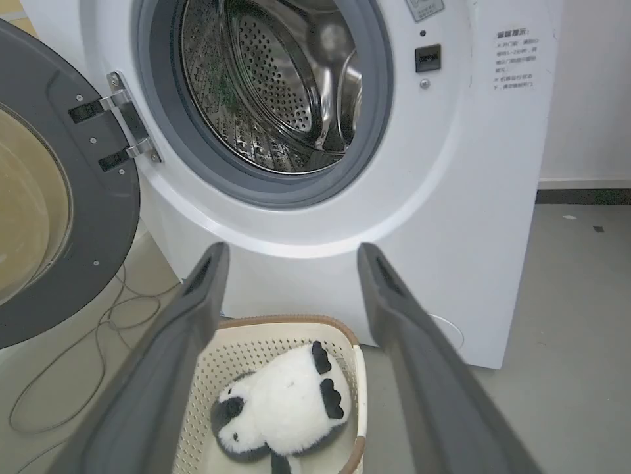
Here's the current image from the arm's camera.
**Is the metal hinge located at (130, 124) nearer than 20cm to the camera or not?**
No

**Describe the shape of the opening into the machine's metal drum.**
The opening is round.

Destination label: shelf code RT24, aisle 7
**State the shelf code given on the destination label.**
The shelf code is RT24.

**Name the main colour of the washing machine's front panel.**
White

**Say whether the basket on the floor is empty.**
No, there is a plush toy in the basket.

